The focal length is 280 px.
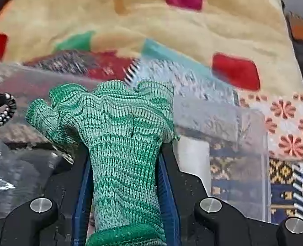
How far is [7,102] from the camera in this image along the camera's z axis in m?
0.151

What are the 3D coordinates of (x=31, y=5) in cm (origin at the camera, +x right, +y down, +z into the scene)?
(-29.9, -29.0, 61.8)

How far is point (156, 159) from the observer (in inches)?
4.49

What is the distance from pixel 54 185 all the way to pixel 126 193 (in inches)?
1.02

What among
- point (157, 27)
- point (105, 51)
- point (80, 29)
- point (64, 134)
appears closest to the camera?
point (64, 134)

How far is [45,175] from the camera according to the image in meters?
0.186

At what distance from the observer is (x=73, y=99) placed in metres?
0.130

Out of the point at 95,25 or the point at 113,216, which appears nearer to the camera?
the point at 113,216

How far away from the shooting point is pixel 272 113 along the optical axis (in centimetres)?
39.8

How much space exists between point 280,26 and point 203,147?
560mm

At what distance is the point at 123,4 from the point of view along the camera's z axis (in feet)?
1.912

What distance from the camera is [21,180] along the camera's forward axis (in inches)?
6.74

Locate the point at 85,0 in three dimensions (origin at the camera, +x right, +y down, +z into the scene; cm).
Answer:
(-14.9, -28.1, 59.3)

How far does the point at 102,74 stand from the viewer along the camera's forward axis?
1.187 feet

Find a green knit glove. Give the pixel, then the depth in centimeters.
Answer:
(116, 142), 11.1 centimeters

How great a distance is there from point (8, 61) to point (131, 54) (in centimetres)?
30.9

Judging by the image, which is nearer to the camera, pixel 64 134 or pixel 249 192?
pixel 64 134

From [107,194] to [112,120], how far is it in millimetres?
35
